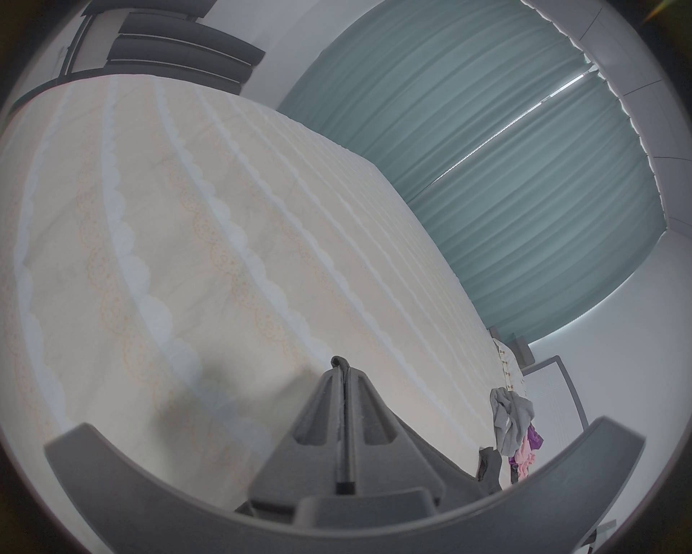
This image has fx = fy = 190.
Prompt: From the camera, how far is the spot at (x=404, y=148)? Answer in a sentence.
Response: The distance from the camera to the spot at (x=404, y=148) comes out to 124.4cm.

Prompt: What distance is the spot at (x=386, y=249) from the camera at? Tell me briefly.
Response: The depth of the spot at (x=386, y=249) is 36.3cm.

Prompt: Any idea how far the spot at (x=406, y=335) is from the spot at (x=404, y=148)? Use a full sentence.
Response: distance from the spot at (x=406, y=335) to the spot at (x=404, y=148) is roughly 151.7cm

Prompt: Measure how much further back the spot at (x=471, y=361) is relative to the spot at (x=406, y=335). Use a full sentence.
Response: How much farther the spot at (x=471, y=361) is than the spot at (x=406, y=335) from the camera: 18.7cm.

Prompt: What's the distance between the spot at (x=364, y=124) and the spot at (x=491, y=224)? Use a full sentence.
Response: The distance from the spot at (x=364, y=124) to the spot at (x=491, y=224) is 129.7cm.

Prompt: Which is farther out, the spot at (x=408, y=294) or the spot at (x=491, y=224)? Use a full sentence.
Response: Comparing how far the spot at (x=408, y=294) and the spot at (x=491, y=224) are from the camera, the farther is the spot at (x=491, y=224).

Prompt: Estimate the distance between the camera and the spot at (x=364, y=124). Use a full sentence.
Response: The estimated depth of the spot at (x=364, y=124) from the camera is 129.0cm.

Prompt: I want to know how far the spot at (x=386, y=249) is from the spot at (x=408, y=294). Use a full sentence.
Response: The distance separating the spot at (x=386, y=249) and the spot at (x=408, y=294) is roughly 10.0cm.

